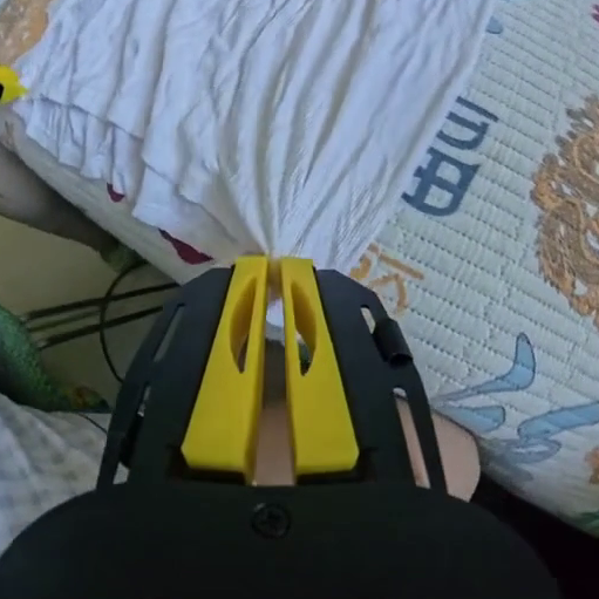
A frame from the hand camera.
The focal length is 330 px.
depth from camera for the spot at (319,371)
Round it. 8 cm
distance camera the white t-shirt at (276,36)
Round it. 17 cm
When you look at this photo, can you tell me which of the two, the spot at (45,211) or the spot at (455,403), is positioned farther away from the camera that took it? The spot at (45,211)
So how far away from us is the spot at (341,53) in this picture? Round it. 16 cm
